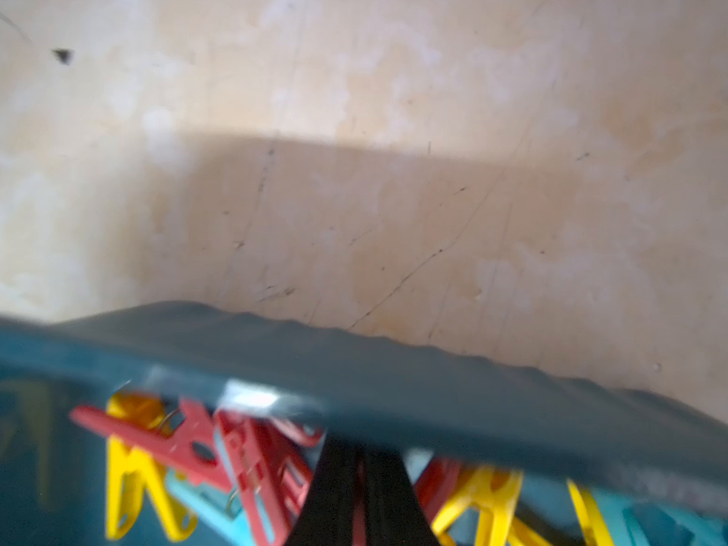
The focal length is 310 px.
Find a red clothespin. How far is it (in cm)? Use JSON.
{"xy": [273, 474], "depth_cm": 10.6}
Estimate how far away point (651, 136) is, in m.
0.099
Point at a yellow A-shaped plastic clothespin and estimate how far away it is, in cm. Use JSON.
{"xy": [488, 488], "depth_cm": 10.4}
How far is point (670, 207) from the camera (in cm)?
10.0
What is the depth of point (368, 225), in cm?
11.1
